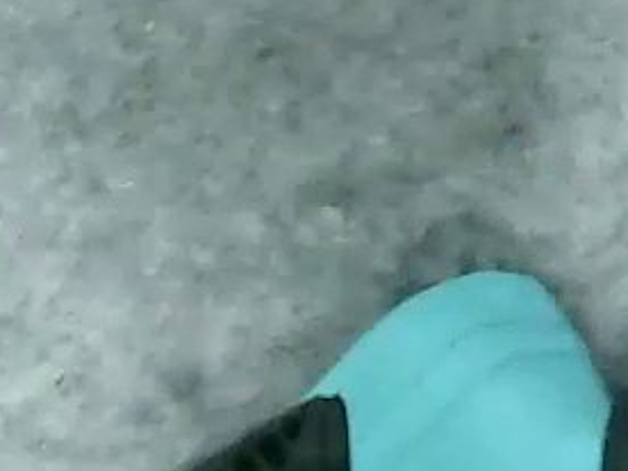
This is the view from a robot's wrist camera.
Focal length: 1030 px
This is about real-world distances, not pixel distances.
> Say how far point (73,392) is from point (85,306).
around 0.016 m
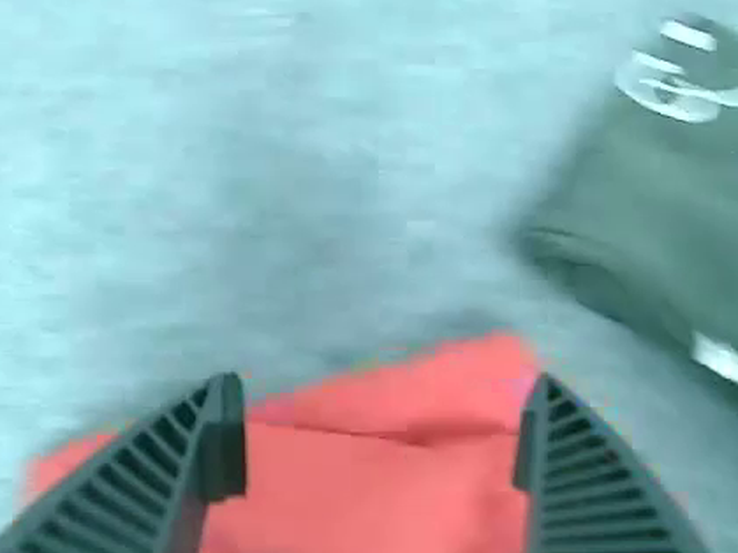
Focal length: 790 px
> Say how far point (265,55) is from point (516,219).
around 0.131 m
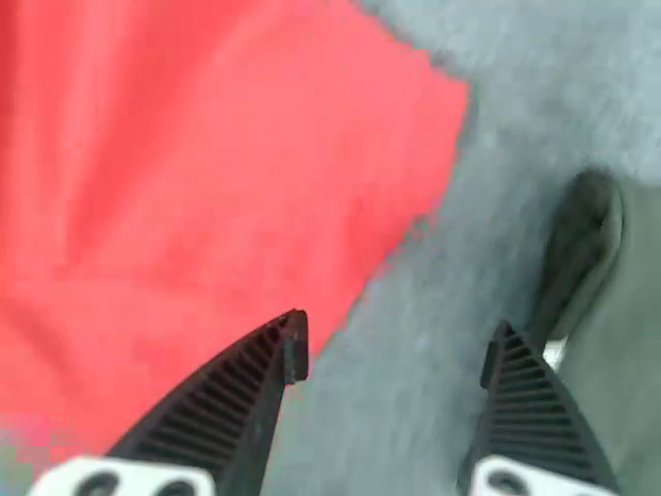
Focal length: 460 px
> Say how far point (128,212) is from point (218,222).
around 0.035 m
